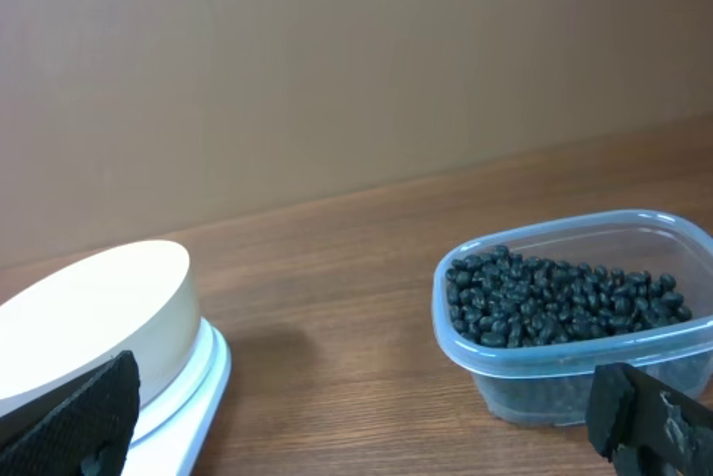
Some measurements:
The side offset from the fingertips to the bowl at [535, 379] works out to 7.9 cm to the right.
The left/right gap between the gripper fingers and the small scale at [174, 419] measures 13.4 cm to the left.
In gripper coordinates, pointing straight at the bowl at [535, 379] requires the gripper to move down.
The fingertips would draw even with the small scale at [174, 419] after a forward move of 16.1 cm.
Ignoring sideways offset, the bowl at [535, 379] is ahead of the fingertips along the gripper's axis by 10.5 cm.
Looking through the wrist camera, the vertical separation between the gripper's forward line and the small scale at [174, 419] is 19.2 cm down.
